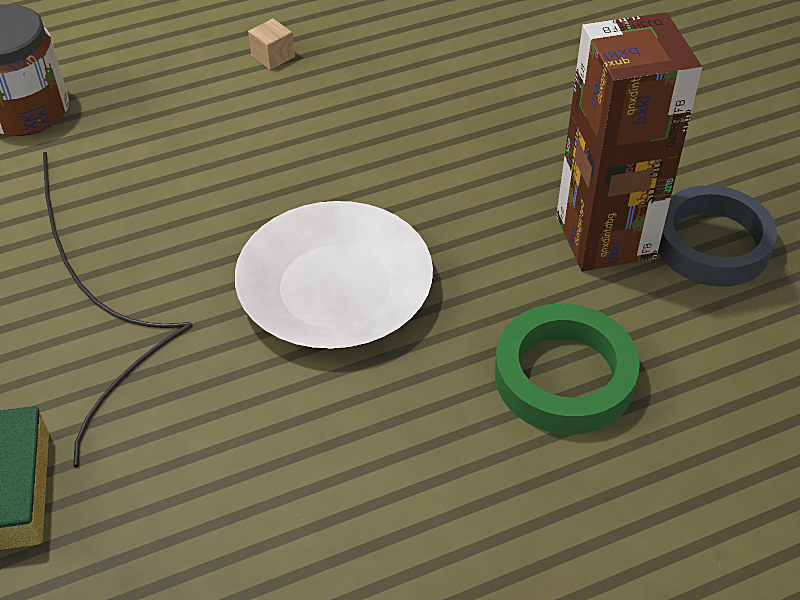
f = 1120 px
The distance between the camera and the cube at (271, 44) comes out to 44.2 inches.
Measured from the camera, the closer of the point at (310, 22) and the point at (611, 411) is the point at (611, 411).
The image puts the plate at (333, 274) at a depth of 37.6 inches.
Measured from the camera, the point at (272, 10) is 47.7 inches away.
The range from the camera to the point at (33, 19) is 40.9 inches.
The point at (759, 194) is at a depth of 40.2 inches.
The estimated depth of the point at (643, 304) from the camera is 36.8 inches.
